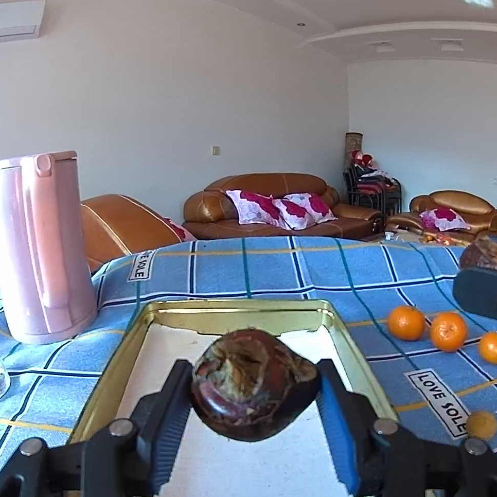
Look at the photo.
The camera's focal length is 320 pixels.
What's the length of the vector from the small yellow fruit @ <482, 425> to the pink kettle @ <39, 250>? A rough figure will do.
42 cm
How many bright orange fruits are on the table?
Three
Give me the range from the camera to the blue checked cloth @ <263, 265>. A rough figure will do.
46 cm
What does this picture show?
A black gripper holds a dark brown-red, round object over a gold-rimmed tray on a blue checked cloth, with a pink kettle, orange fruits and brown sofas around it.
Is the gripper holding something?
Yes
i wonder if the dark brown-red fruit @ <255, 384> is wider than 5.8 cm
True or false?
false
